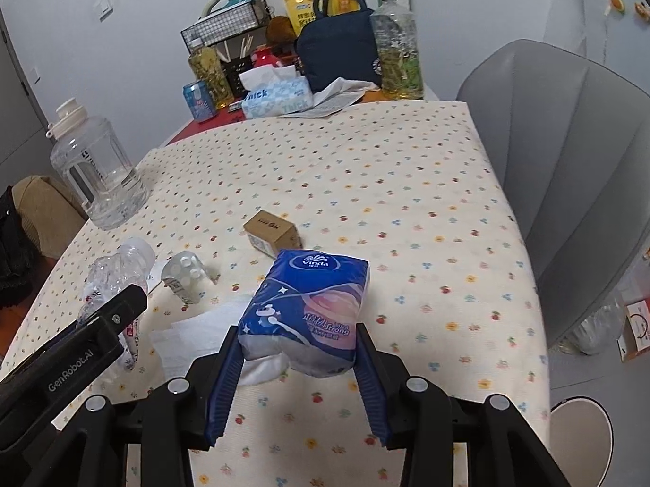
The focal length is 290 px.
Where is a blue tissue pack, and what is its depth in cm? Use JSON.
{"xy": [301, 312], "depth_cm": 11.9}
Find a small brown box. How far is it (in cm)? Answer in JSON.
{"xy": [270, 233], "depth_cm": 25.0}
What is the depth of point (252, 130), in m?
0.518
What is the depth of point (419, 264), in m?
0.228
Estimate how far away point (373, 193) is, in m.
0.304
